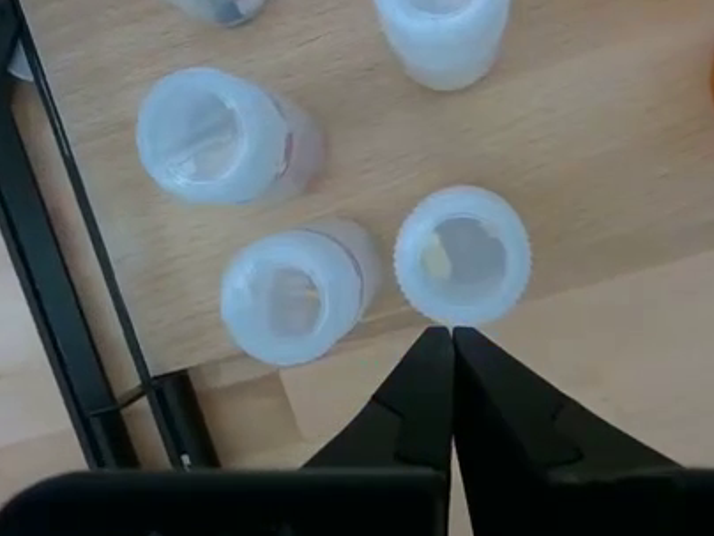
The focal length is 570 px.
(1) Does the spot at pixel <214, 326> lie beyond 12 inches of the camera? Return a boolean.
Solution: false
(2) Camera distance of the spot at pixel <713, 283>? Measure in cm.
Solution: approx. 31.0 centimeters
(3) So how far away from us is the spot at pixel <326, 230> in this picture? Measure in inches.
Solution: approx. 7.5 inches
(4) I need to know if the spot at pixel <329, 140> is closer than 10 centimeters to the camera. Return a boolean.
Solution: false
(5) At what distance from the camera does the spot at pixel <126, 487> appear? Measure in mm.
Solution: approx. 36 millimeters
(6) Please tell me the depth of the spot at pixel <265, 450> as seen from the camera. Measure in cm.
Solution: approx. 37.1 centimeters
